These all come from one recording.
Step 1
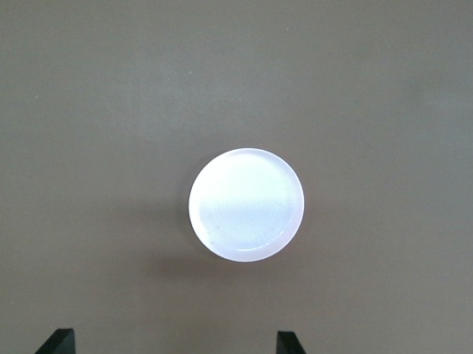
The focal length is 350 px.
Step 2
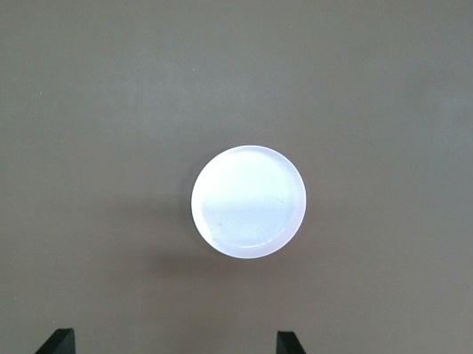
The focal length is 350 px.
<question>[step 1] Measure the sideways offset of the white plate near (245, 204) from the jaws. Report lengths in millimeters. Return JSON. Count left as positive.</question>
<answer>{"left_mm": -87}</answer>
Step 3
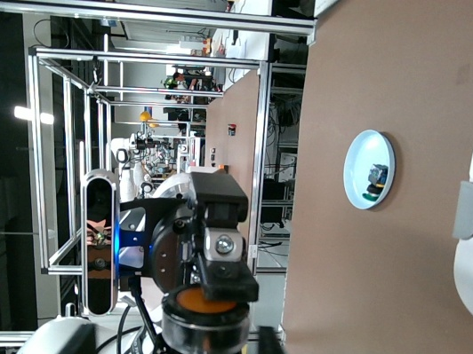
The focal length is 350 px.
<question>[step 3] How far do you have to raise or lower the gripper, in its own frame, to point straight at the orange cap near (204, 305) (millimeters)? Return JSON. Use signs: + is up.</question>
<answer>{"up_mm": 26}</answer>
